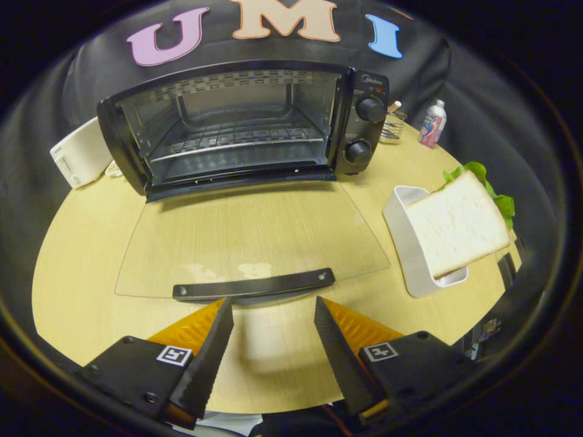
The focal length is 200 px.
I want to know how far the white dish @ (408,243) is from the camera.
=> Approximately 18.8 cm.
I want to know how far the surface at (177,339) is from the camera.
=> Close to 7.2 cm.
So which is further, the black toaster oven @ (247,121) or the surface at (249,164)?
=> I think the black toaster oven @ (247,121).
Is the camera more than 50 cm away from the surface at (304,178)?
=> No
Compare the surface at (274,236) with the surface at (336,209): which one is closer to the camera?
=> Looks like the surface at (274,236).
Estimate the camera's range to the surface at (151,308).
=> Roughly 13.9 cm.
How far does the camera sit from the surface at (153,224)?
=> Maybe 22.0 cm.
